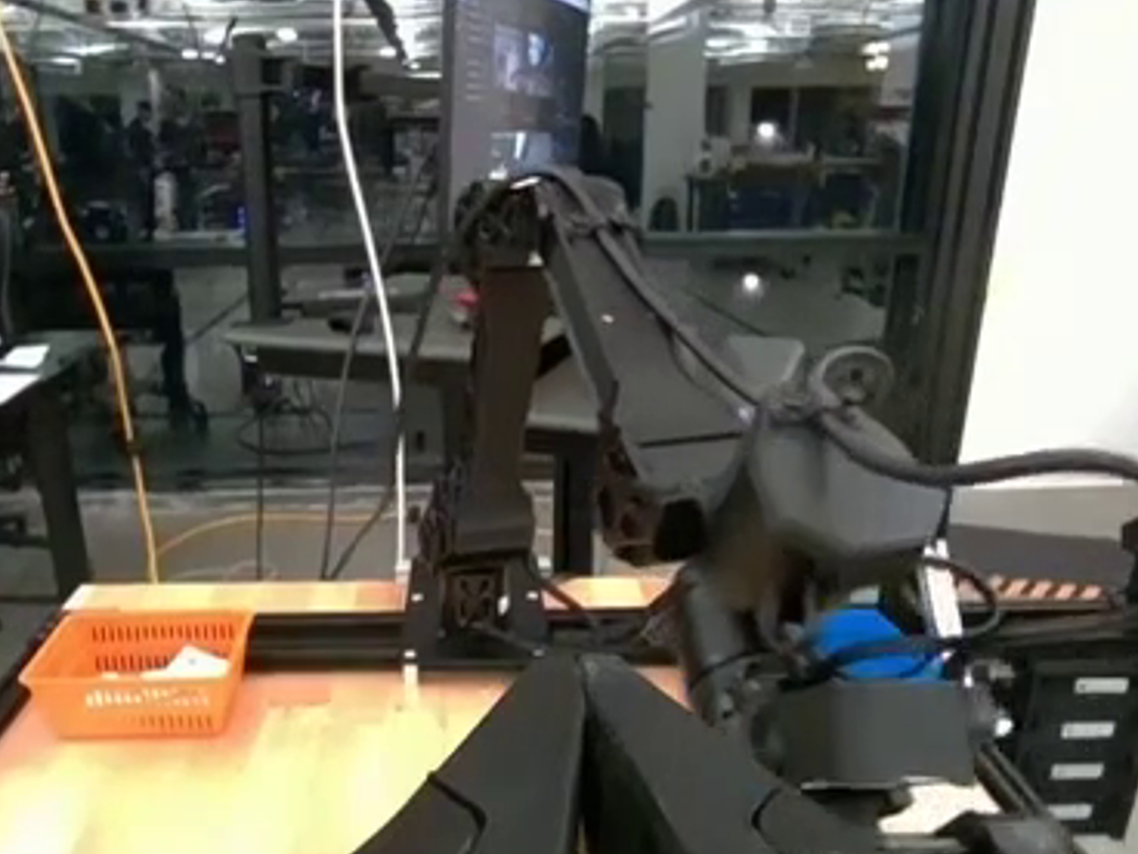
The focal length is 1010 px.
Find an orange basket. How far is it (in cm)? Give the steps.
Location: (97, 700)
Edges: (23, 677), (239, 671)
Size in the image = √((239 − 23)² + (677 − 671)²) = 216 px
Real size ≈ 15.9 cm
Depth = focal length × real size ÷ size in the image = 1010 × 15.9 ÷ 216 = 74.3 cm
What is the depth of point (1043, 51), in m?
2.857
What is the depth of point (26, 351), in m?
2.188
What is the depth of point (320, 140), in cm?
273.0
